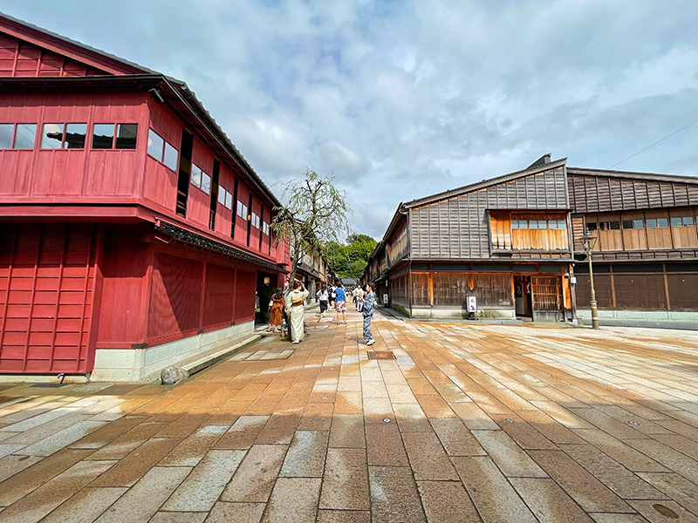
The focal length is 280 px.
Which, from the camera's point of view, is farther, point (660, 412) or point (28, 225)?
point (28, 225)

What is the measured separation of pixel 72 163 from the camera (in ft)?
19.8

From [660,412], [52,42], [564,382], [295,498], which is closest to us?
[295,498]

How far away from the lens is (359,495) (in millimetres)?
2373

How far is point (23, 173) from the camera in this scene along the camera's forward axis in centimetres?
598

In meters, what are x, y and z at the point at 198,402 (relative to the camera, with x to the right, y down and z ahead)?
(-2.43, 2.27, 4.53)

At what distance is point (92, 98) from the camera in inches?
247

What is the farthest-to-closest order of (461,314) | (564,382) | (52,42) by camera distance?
(461,314)
(52,42)
(564,382)

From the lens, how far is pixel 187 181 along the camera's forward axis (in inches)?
328

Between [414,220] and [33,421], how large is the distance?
16119 millimetres

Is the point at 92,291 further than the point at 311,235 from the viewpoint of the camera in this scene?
No

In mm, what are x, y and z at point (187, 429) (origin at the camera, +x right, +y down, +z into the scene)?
(-2084, 2163, 3611)

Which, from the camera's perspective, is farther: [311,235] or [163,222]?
[311,235]

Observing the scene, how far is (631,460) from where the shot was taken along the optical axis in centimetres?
286

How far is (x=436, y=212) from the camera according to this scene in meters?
16.9

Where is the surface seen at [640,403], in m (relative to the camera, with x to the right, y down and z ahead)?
(4.52, 2.20, 4.35)

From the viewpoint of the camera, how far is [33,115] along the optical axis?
6234 mm

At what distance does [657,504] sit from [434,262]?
47.9 feet

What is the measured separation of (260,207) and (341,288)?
647 centimetres

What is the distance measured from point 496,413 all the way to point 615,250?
20.3m

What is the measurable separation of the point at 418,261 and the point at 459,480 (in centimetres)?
1428

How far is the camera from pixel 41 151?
19.9 ft

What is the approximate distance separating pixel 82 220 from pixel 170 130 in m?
2.93
